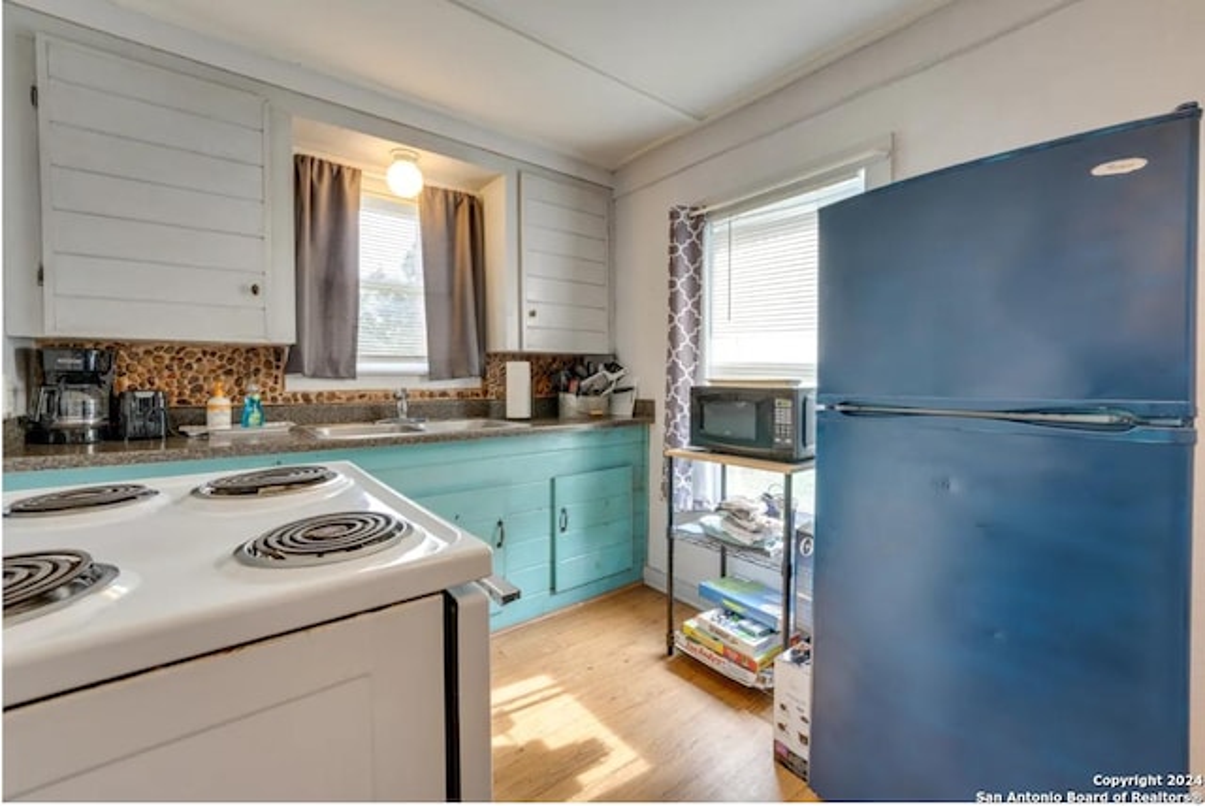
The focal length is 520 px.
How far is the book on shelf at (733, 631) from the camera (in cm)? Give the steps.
Endpoints: (697, 614), (777, 648)
Real size ≈ 34.0 cm
Apparent size = √((777 - 697)² + (648 - 614)²) = 87 px
Depth = focal length · real size / apparent size = 520 · 34.0 / 87 = 203.2 cm
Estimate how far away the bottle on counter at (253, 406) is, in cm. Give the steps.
Endpoints: (255, 381), (251, 427)
Real size ≈ 19.7 cm
Apparent size = √((255 - 251)² + (427 - 381)²) = 46 px
Depth = focal length · real size / apparent size = 520 · 19.7 / 46 = 222.7 cm
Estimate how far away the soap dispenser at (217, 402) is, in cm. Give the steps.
Endpoints: (218, 380), (218, 430)
Real size ≈ 20.1 cm
Apparent size = 430 - 380 = 50 px
Depth = focal length · real size / apparent size = 520 · 20.1 / 50 = 209.0 cm
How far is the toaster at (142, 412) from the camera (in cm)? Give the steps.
Endpoints: (117, 415), (167, 415)
Real size ≈ 18.5 cm
Apparent size = 167 - 117 = 50 px
Depth = focal length · real size / apparent size = 520 · 18.5 / 50 = 192.4 cm
